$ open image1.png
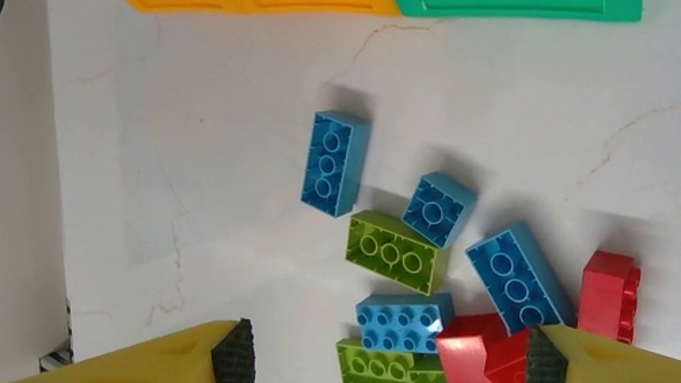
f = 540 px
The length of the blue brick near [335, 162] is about 2.6 inches.
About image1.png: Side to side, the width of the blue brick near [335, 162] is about 1.5 inches.
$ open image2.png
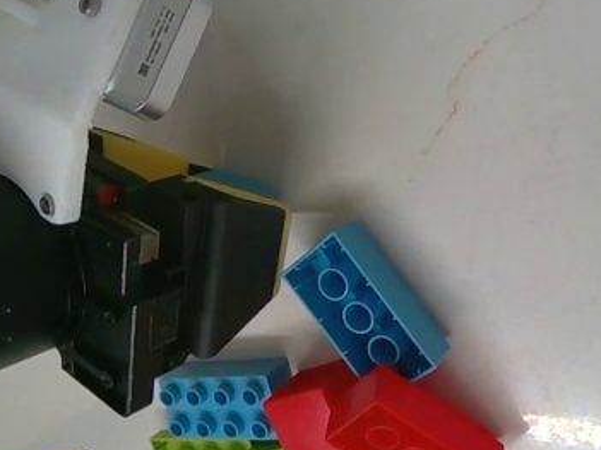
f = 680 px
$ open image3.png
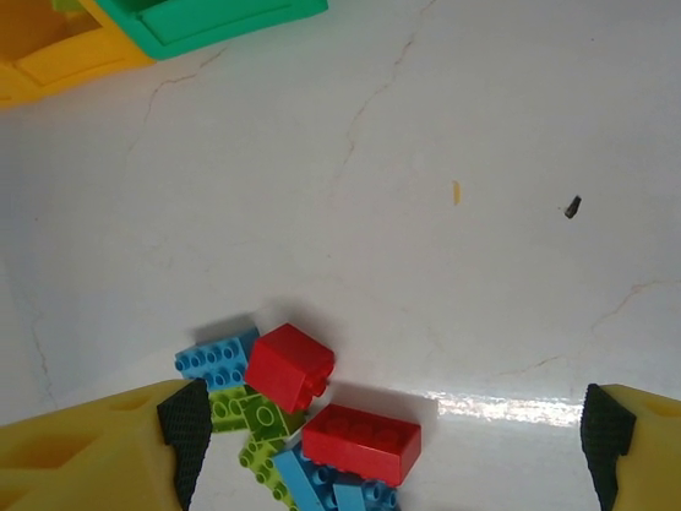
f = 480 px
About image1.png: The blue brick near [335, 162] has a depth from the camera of 13.5 inches.
